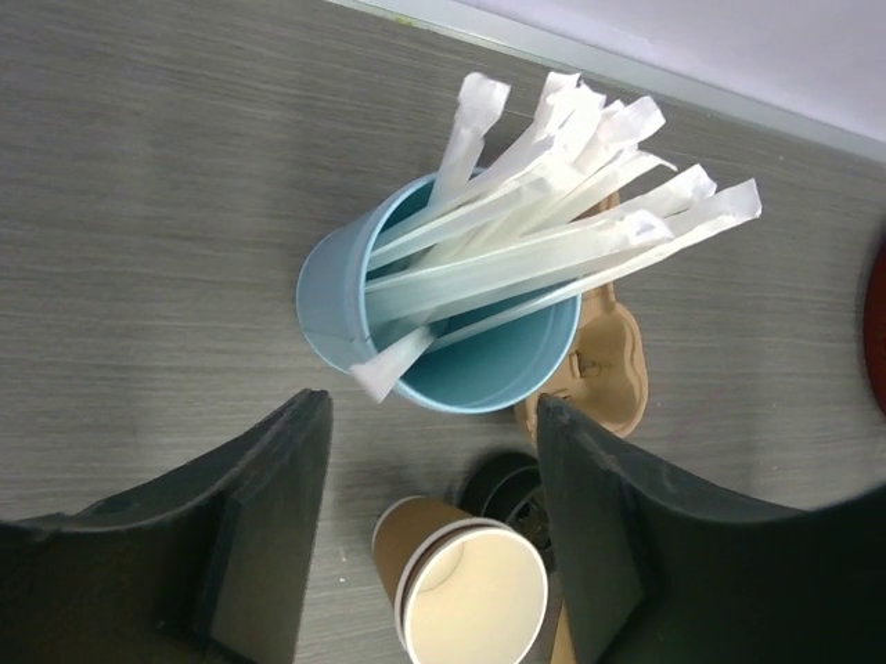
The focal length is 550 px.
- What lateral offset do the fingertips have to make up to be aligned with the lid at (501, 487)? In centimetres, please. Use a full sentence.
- Measured sideways from the fingers, the position of the lid at (501, 487) is 4 cm right.
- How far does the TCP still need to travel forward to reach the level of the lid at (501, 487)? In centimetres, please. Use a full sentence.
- Looking down the gripper's axis, the fingertips are behind the lid at (501, 487) by 8 cm.
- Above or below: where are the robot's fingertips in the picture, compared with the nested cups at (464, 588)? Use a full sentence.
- In the picture, the robot's fingertips are above the nested cups at (464, 588).
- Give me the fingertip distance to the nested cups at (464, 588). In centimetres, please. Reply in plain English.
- Distance from the fingertips to the nested cups at (464, 588): 18 cm.
